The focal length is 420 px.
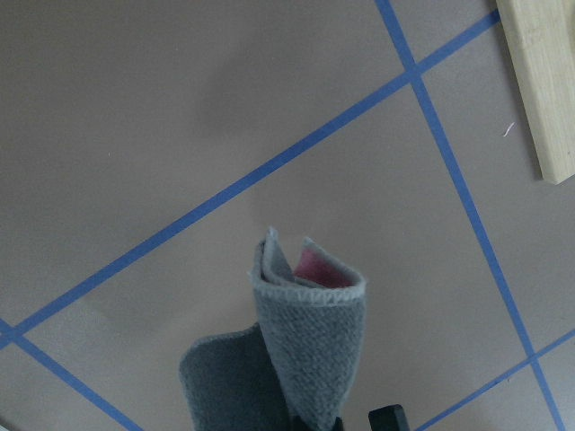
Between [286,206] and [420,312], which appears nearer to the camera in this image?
[286,206]

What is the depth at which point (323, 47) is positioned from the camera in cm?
31.3

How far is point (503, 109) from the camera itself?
0.37 metres

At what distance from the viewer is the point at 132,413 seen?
1.338ft

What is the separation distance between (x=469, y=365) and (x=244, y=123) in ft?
1.26

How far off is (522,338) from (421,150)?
285 millimetres

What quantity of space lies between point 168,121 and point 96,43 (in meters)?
0.07

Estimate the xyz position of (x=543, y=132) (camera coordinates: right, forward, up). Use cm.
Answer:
(22.5, 36.7, 7.5)

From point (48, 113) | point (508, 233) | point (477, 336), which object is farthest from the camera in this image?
point (477, 336)

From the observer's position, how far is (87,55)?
281mm

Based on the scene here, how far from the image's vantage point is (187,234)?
0.35 m

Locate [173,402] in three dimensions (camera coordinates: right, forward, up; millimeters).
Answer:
(-113, 414, -183)

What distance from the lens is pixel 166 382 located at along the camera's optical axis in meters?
0.40

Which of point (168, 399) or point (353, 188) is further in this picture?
point (168, 399)

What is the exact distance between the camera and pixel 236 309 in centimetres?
38.7

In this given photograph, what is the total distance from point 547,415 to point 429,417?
19.0 centimetres

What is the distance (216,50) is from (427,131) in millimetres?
186

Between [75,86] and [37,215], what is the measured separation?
0.10m

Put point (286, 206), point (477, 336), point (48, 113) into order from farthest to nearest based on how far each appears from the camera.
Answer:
point (477, 336) > point (286, 206) > point (48, 113)

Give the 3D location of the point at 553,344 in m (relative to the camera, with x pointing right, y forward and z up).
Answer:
(0.324, 0.507, -0.154)

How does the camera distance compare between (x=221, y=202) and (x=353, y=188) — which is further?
(x=353, y=188)

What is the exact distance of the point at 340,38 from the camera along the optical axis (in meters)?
0.31

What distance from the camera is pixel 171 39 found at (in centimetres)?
28.8
